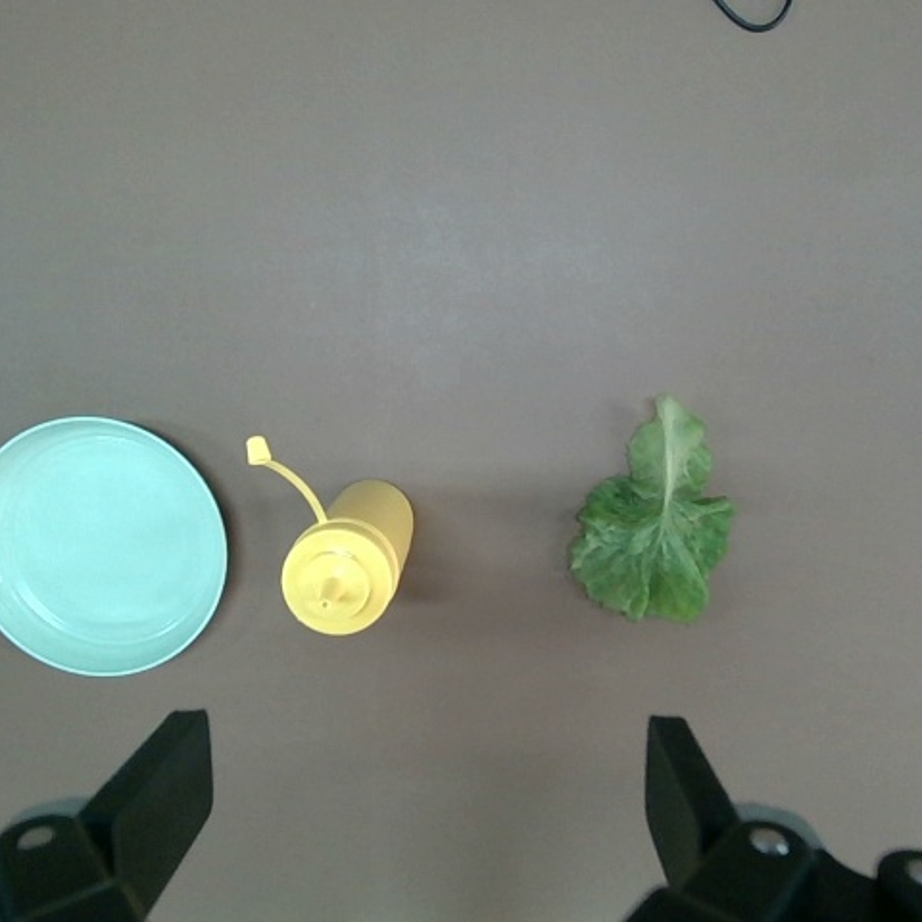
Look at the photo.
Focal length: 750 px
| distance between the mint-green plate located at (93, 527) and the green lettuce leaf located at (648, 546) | 42 centimetres |
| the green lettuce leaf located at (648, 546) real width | 11 centimetres |
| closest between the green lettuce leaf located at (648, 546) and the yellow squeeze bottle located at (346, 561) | the yellow squeeze bottle |
